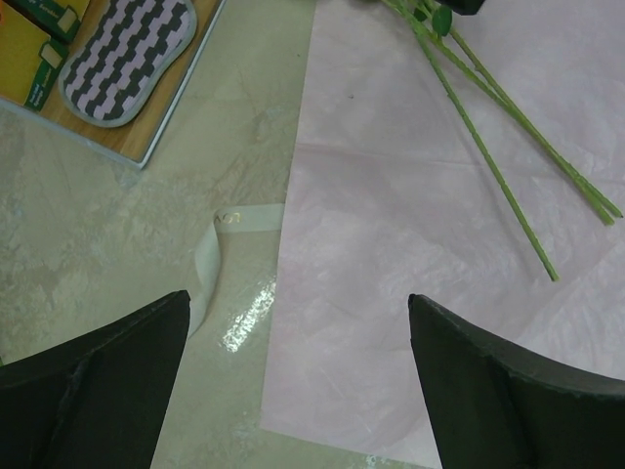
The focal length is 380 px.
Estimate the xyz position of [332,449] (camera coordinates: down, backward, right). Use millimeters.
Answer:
(191, -341, 12)

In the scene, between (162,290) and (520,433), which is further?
(162,290)

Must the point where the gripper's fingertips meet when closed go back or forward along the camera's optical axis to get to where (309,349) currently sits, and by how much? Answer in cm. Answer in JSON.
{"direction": "forward", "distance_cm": 20.0}

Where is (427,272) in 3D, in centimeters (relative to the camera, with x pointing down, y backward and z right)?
(3.1, -34.4, 9.8)

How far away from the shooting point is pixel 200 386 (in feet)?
1.167

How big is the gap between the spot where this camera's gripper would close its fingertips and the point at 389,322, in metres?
0.215

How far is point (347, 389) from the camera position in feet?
1.125

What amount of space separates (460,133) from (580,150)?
0.352 ft

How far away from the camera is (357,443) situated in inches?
13.34

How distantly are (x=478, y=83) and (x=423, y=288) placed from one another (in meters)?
0.196

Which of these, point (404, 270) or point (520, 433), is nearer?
point (520, 433)

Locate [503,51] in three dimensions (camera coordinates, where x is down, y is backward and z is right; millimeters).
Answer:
(-174, -352, 172)

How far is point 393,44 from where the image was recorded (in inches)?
14.23

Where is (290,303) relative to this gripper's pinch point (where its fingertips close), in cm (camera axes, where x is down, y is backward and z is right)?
(3.6, -20.5, -1.8)

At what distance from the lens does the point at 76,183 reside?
1.253 ft

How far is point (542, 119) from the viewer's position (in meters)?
0.344

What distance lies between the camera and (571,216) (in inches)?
13.23

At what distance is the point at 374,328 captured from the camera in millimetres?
345

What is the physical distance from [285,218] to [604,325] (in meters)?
0.297

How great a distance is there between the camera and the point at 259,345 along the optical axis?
353 mm

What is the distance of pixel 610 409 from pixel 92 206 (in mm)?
427

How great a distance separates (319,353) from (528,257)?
0.206 meters

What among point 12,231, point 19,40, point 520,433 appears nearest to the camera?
point 520,433

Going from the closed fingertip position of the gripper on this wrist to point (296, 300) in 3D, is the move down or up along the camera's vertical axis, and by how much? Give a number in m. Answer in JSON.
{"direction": "down", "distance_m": 0.034}

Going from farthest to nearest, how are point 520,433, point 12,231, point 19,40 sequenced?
point 12,231 > point 19,40 > point 520,433

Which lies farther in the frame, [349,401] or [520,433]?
[349,401]

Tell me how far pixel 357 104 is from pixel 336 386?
0.862 ft
